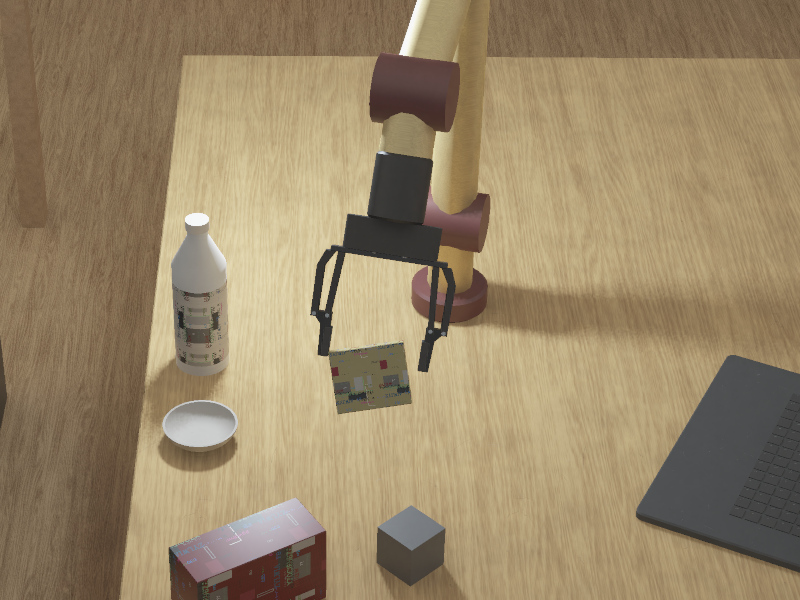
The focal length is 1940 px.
Depth estimate for the block seen at 410,545, please. Tell me briefly. Answer: Looks like 217cm.
Is the camera more than 150cm away from the bowl seen at 200,425? Answer: yes
What's the z-distance of the bottle seen at 200,301 from the camera? Answer in a sentence. Answer: It's about 244cm away.
Please report the distance between the lens and the box seen at 370,377. Tell me briefly. Answer: 217cm or so.
